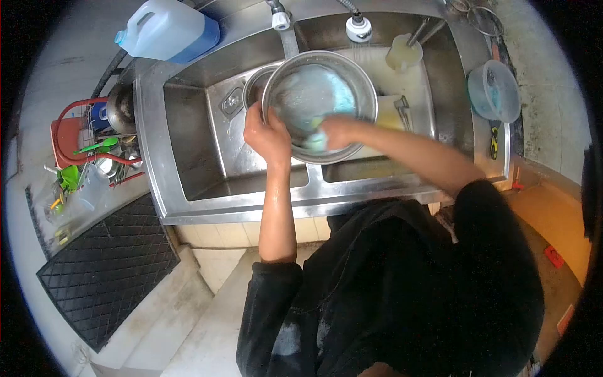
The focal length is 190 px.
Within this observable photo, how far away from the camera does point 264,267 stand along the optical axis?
35.7 centimetres

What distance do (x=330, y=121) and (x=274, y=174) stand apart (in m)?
0.168

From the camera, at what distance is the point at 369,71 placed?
0.672 m

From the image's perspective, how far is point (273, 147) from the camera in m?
0.329

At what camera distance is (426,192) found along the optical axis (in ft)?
1.537

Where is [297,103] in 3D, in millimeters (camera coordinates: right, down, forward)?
(-12, -227, 450)

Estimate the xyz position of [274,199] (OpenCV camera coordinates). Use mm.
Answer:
(-52, 12, 365)

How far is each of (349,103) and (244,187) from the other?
0.646m

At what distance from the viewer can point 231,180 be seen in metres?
0.922

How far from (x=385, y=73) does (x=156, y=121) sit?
97.4 centimetres

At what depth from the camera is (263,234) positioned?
0.379 meters

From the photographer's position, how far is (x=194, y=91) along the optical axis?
68.5 cm

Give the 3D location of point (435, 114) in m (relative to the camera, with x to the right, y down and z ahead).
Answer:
(0.567, -0.332, 0.619)

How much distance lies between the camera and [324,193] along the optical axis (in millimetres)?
544

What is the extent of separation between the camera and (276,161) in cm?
34.5

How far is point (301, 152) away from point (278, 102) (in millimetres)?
155
